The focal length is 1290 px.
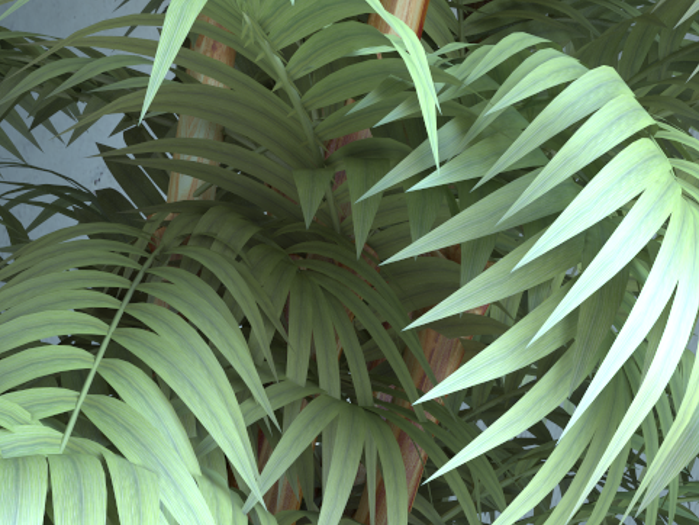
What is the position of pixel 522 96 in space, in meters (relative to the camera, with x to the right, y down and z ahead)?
(0.05, -0.05, 0.40)

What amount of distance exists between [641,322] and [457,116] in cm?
13

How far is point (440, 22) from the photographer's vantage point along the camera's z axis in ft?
2.16

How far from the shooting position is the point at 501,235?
1.70 feet

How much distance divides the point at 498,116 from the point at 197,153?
0.50 ft

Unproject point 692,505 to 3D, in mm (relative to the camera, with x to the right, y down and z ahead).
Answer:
(429, 303, 1566)

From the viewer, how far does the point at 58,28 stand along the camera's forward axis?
2.23 meters

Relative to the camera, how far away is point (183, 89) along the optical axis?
51 cm

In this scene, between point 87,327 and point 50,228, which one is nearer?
point 87,327

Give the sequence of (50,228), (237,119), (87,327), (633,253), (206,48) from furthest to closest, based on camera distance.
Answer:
(50,228) > (206,48) > (237,119) > (87,327) > (633,253)

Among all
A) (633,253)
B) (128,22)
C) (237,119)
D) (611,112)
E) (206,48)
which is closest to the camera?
(633,253)

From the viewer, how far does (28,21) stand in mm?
2266

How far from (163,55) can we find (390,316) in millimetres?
203

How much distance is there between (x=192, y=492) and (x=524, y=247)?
0.42 feet

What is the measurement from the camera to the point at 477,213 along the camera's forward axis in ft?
1.36

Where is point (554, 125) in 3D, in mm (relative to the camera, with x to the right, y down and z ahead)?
(63, -42, 393)

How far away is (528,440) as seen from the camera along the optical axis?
0.69 m

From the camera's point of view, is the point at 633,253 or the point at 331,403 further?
the point at 331,403

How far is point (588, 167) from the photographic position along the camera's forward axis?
1.74ft

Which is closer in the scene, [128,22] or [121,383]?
[121,383]

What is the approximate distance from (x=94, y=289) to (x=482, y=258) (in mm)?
341

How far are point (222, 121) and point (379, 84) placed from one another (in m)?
0.11

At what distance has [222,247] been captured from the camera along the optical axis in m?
0.53
